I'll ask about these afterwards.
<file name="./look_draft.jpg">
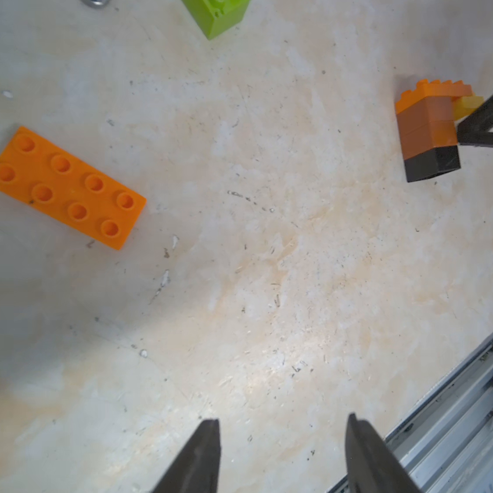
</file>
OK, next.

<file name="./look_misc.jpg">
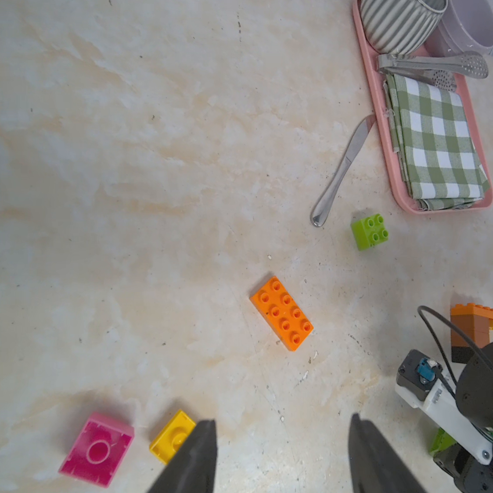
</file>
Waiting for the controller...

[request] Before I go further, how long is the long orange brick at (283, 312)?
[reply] about 61 millimeters
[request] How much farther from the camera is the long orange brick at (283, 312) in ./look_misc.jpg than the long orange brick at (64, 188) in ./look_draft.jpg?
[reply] 131 millimeters
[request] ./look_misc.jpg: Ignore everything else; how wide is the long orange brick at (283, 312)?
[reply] about 32 millimeters
